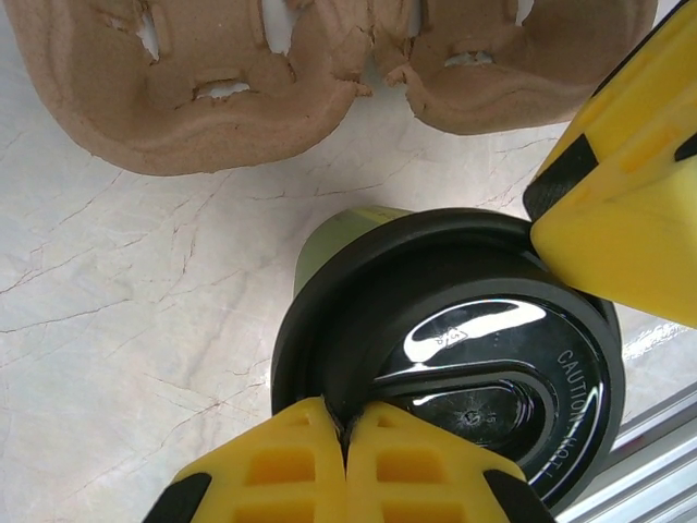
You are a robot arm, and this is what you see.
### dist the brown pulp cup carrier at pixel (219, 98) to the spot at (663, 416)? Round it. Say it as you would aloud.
thirty-one centimetres

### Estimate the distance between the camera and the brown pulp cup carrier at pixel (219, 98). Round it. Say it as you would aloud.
sixteen centimetres

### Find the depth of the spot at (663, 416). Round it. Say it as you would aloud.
twenty-seven centimetres

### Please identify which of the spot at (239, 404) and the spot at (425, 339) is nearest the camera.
the spot at (425, 339)

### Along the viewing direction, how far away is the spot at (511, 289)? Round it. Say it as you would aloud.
eight centimetres

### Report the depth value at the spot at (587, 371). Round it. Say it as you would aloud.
ten centimetres

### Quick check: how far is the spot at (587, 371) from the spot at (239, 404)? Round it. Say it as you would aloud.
sixteen centimetres

